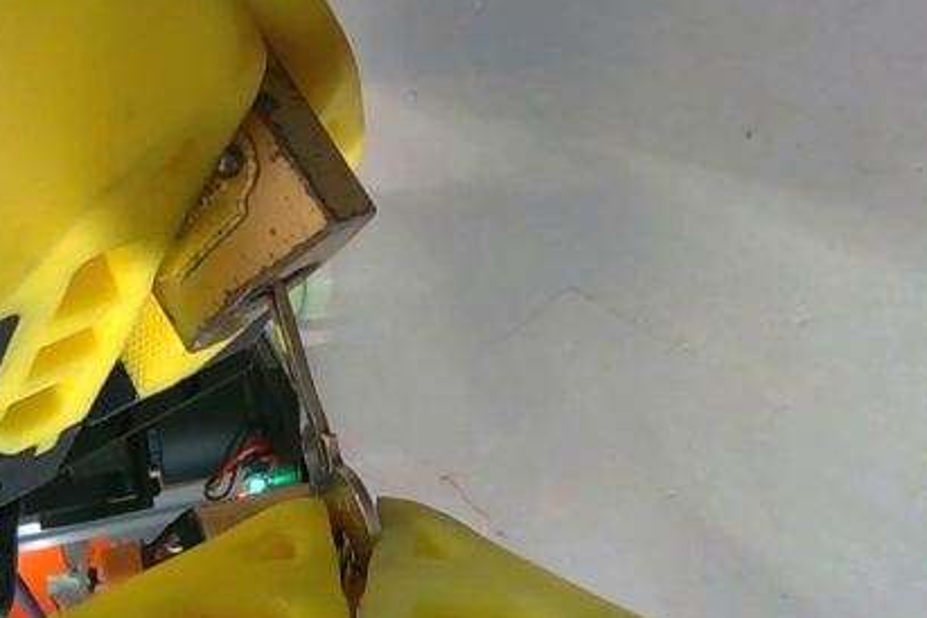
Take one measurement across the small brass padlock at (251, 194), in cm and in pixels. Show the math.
True size ~ 2.4 cm
Opposite edges: (160, 274), (326, 130)
Size in the image = sqrt((326 - 160)**2 + (274 - 130)**2) = 220 px
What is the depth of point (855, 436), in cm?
10.4
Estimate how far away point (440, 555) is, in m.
0.080
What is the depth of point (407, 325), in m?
0.260
